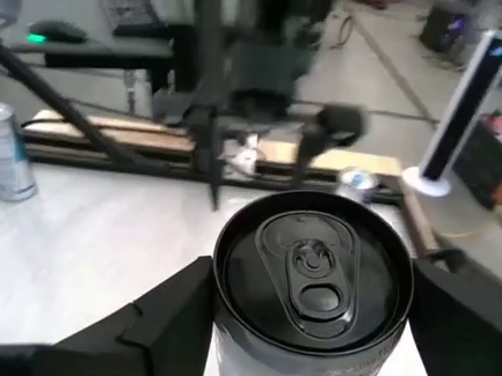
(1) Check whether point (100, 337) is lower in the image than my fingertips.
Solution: yes
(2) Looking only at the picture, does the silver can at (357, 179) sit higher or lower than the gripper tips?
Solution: higher
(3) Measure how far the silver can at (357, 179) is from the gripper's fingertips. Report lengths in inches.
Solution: 16.7
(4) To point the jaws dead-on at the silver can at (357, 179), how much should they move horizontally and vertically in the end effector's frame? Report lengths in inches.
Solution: right 3.9, then down 3.4
